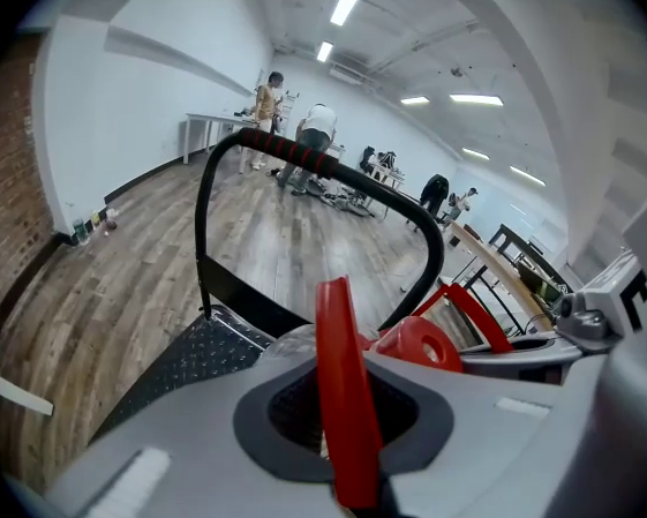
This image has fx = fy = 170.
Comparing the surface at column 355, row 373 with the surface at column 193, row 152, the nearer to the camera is the surface at column 355, row 373.
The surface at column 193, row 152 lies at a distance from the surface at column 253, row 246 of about 2.6 m.
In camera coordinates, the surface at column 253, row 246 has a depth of 1.3 m.
